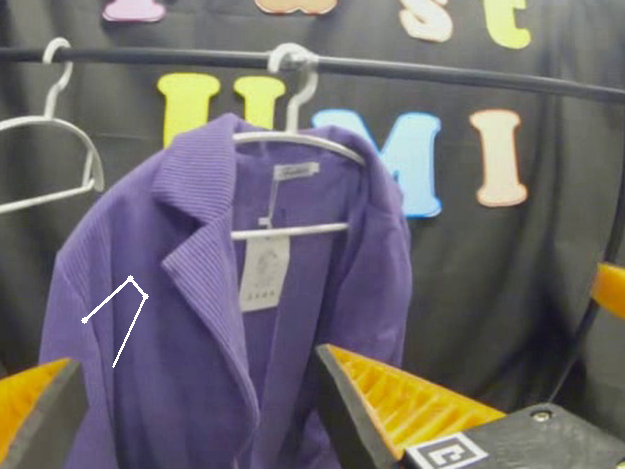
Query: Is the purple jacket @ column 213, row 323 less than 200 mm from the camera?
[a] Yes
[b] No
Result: b
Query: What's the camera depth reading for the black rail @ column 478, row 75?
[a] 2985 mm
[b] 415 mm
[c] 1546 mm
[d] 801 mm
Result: b
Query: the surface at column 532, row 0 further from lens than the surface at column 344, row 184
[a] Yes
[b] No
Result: a
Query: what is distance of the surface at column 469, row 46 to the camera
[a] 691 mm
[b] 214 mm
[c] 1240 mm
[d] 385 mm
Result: c
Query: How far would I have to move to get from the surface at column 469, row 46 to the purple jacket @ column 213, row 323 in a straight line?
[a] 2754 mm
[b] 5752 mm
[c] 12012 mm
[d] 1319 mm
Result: d
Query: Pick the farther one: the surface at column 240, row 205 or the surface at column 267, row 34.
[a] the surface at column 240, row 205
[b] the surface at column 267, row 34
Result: b
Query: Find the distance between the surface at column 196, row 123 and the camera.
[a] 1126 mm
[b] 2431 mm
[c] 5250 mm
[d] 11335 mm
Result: a
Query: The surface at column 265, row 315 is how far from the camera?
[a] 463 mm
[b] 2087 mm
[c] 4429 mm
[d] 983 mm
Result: a
